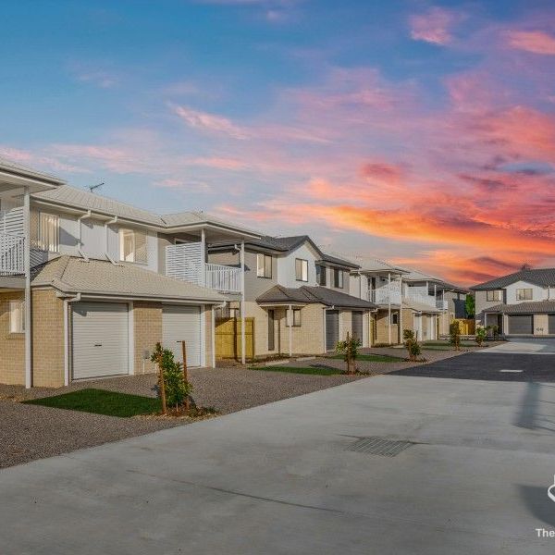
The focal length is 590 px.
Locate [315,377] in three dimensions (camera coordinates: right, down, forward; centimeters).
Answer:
(135, 354, 2064)

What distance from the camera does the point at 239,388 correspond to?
17.3m

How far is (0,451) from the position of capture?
9.47 meters

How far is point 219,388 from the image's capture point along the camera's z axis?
17.5 metres

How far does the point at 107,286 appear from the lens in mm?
18797

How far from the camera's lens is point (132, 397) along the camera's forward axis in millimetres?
15391

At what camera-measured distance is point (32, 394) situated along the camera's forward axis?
16.0 meters

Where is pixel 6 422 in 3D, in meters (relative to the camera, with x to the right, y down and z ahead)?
(-5.52, 2.96, 11.96)

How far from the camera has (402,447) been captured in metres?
9.82

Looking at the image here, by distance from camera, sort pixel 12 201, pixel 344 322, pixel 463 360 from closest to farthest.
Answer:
pixel 12 201
pixel 463 360
pixel 344 322

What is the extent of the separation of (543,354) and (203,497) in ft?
102

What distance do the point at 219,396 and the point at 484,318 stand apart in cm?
6421

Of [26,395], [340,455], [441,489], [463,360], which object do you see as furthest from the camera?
[463,360]

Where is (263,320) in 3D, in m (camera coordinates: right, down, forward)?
(-0.76, 2.27, 30.94)

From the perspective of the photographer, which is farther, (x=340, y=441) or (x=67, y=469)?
(x=340, y=441)

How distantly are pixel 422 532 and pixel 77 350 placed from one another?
14.6m

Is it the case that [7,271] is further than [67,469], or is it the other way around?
[7,271]

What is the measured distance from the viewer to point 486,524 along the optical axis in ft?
20.0

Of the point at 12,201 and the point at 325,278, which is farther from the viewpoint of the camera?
the point at 325,278

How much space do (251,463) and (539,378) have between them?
14876 mm

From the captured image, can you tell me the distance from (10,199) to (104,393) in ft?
24.8

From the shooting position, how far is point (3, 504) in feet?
22.5

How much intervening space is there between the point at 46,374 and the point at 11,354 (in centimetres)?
168
